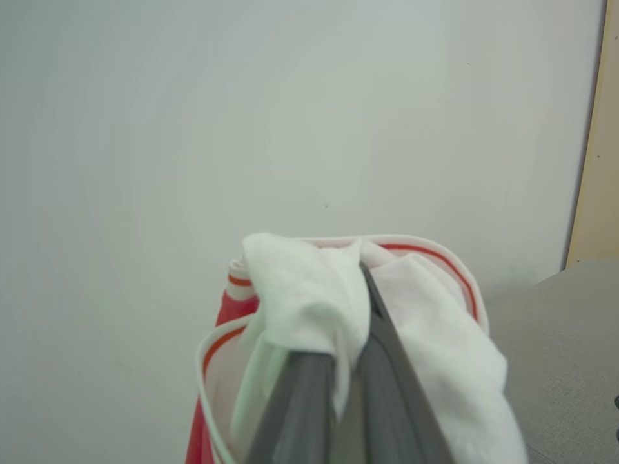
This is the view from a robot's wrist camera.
**Question:** Compute the depth of the surface at (572, 63) in camera coordinates. Measure in cm. A rough figure will do. Answer in a sentence.
**Answer:** The range from the camera to the surface at (572, 63) is 114 cm.

**Question:** Which is closer to where the photo was taken from, the surface at (127, 98) or the surface at (301, 29)? Answer in a sentence.
**Answer:** Of the surface at (127, 98) and the surface at (301, 29), the lower depth value goes to the surface at (127, 98).

**Question:** Length of the straight line joining the surface at (275, 173) and the surface at (301, 29)? Measure in cm. A rough figure will do. Answer in a sentence.
**Answer:** The distance of the surface at (275, 173) from the surface at (301, 29) is about 26 cm.

